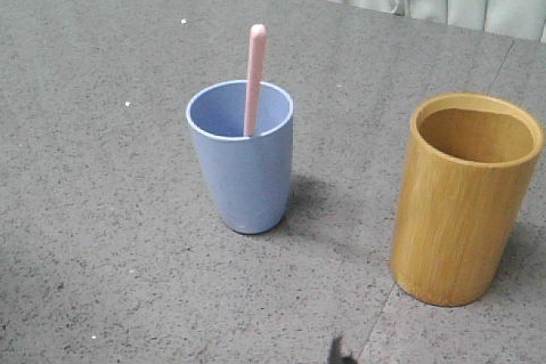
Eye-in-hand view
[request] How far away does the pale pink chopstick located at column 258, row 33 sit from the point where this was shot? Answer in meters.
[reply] approximately 0.29 meters
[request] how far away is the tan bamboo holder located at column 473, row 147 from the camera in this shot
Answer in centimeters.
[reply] approximately 40 centimeters
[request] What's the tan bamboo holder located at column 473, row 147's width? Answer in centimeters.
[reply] approximately 8 centimeters
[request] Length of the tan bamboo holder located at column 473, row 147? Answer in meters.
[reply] approximately 0.15 meters
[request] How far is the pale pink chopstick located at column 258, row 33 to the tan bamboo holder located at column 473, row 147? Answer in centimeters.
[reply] approximately 18 centimeters
